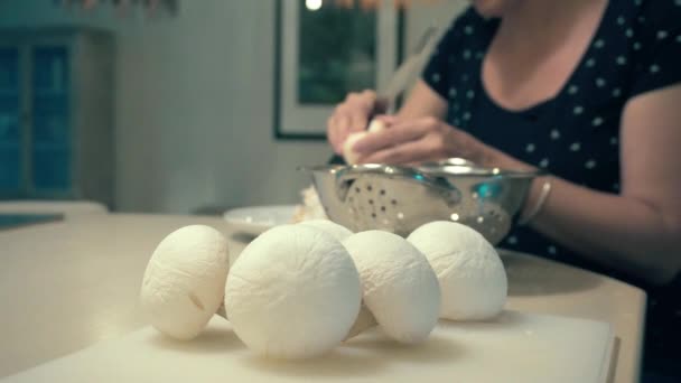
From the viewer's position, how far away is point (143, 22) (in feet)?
10.7

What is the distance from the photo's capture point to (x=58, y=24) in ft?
11.0

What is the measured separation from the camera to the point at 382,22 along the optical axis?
9.80 feet

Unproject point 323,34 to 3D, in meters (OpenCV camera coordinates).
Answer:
(-0.07, -0.67, 3.04)

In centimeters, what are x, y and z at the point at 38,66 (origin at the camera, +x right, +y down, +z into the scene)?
(-134, -55, 316)

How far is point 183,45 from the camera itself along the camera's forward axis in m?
3.22

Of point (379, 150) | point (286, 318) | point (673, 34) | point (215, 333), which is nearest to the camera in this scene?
point (286, 318)

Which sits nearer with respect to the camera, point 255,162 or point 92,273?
point 92,273

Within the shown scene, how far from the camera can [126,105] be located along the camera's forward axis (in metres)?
3.29

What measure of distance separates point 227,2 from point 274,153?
0.70 meters

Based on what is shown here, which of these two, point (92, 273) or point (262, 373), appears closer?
point (262, 373)

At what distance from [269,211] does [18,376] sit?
2.16 feet

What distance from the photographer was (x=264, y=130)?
3178 mm

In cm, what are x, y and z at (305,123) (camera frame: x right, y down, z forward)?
(-15, -30, 310)

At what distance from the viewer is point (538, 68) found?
1.05m

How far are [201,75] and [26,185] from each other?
0.93 m

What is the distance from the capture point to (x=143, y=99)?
3275 mm

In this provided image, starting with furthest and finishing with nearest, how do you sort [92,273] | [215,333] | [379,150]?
[379,150], [92,273], [215,333]

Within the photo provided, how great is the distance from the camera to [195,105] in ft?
10.6

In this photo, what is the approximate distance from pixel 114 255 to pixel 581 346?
47 centimetres

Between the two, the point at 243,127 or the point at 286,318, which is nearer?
the point at 286,318

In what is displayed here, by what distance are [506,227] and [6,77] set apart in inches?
122

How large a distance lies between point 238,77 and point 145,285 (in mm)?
2875
